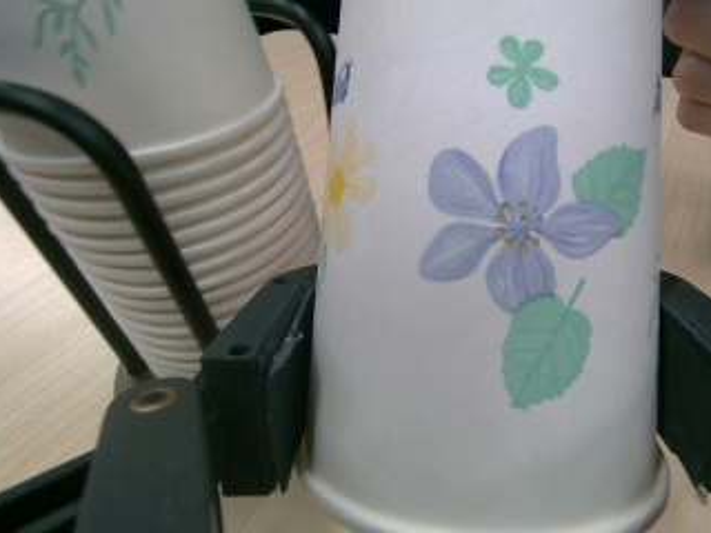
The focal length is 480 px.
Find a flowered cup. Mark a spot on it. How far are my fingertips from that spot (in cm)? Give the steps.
Where the fingertips would meet: pixel (465, 298), depth ≈ 11.4 cm
Flowered cup: pixel (485, 431), depth ≈ 5.5 cm
Ahead = object depth − fingertip depth = 5.5 − 11.4 = -5.9 cm
Right of the fingertips ≈ -0.3 cm
Down from the fingertips ≈ 1.1 cm
Distance = √(ahead² + right² + down²) = √((-5.9)² + (-0.3)² + 1.1²) = 6.0 cm
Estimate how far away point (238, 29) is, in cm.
11.6
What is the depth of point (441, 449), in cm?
5.6
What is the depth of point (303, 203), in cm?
15.2
